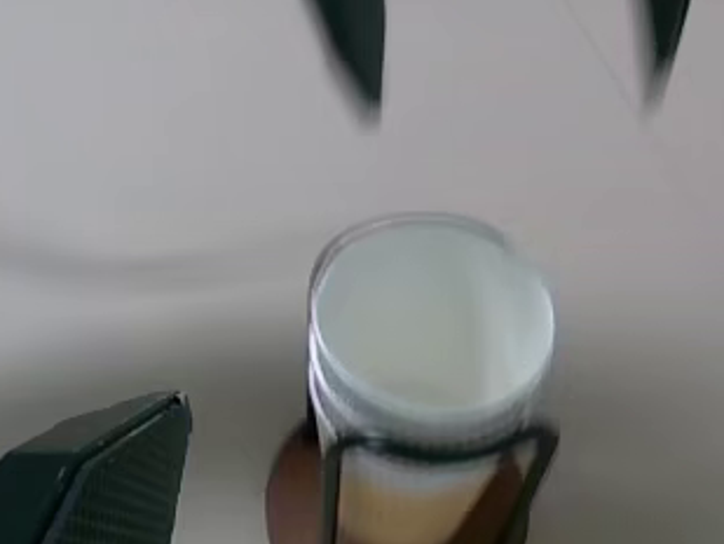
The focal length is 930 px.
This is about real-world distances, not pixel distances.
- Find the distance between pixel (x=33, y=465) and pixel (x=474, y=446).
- ~19.2 cm.
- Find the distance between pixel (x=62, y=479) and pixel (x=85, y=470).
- ~0.2 cm.
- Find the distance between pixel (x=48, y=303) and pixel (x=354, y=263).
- ~18.9 cm.
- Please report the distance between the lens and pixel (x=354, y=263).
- ~28.5 cm.
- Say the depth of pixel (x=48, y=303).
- ~41.6 cm.
